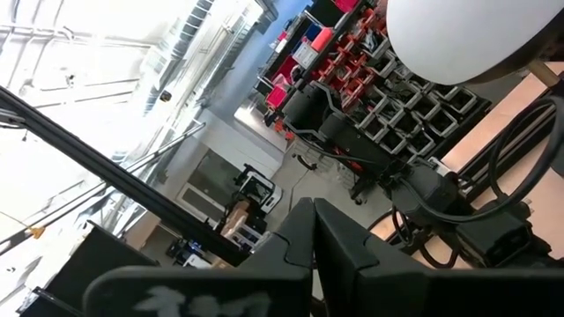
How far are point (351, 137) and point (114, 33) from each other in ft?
11.76

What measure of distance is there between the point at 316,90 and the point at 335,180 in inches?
134.58

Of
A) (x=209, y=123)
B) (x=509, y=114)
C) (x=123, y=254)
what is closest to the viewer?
(x=509, y=114)

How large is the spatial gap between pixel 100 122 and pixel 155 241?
2.36m

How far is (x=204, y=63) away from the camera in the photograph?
479.2cm

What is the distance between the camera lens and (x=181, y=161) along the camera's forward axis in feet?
17.59

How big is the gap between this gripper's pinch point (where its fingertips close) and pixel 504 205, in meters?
0.23

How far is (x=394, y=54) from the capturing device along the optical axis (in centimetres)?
193.2

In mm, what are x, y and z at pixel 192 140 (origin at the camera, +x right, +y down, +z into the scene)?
(-1707, -375, 5361)

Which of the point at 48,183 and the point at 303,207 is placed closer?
the point at 303,207

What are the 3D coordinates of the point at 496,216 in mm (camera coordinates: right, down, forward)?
(194, 51, 254)

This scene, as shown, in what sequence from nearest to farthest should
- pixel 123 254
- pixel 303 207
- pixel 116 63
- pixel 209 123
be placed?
pixel 303 207 < pixel 123 254 < pixel 116 63 < pixel 209 123

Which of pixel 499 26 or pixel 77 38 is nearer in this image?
pixel 499 26

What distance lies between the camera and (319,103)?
45.3 centimetres

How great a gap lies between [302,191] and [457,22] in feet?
14.81

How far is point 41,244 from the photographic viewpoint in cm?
383.5

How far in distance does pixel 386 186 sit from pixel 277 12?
17.283ft

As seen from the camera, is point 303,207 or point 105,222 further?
point 105,222

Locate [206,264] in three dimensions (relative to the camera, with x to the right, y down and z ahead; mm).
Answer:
(-1504, 2059, 5581)

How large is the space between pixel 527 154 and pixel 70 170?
175.78 inches

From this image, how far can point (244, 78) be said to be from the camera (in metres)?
5.24

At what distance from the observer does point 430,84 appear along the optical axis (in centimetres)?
197.9

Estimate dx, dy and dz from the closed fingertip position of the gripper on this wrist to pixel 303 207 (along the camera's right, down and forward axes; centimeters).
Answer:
(-0.4, -0.3, -1.5)

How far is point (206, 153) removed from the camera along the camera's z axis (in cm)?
541.4

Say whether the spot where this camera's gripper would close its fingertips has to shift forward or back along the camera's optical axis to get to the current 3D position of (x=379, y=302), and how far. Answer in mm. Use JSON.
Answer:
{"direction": "back", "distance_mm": 61}

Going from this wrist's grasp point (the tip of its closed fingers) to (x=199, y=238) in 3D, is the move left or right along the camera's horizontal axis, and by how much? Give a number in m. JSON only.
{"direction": "left", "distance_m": 0.194}

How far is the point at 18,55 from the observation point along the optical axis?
2.33m
